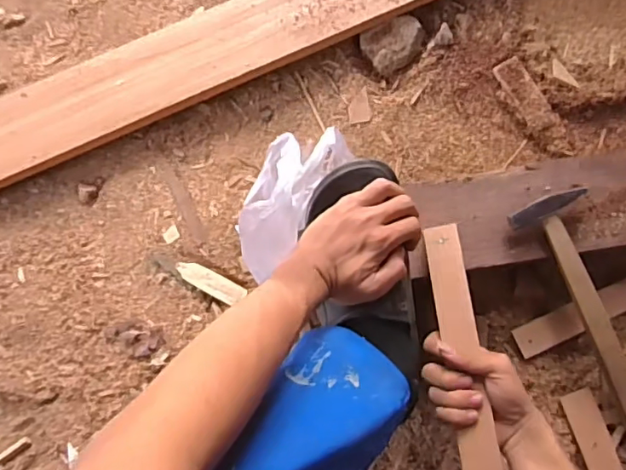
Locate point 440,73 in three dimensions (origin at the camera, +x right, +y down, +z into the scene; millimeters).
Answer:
(177, -221, 715)

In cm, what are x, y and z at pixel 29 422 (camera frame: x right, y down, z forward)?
(-33.2, 22.5, 70.7)

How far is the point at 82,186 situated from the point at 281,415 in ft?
1.541

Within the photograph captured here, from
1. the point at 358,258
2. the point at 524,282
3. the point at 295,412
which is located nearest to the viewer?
the point at 295,412

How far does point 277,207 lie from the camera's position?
0.479m

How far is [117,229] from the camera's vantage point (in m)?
0.746

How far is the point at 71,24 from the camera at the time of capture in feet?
2.732

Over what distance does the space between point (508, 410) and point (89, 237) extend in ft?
1.839

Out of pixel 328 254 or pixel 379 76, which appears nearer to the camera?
pixel 328 254

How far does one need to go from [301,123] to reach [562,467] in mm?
516

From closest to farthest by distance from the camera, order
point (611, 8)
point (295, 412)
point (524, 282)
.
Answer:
point (295, 412) < point (524, 282) < point (611, 8)

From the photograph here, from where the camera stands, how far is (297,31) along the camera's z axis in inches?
28.55

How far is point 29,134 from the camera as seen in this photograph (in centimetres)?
75.8

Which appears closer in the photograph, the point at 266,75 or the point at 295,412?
the point at 295,412

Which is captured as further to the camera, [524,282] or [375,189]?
[524,282]

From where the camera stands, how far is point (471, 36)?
72.1 cm

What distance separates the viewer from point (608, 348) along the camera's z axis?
55.4cm

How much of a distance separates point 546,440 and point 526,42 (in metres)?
0.525

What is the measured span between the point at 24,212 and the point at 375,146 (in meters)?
0.467

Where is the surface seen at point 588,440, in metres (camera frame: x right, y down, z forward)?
(0.318, 0.238, 0.576)

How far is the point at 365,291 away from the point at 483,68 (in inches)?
15.43

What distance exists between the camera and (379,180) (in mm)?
532

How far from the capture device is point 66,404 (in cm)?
70.3
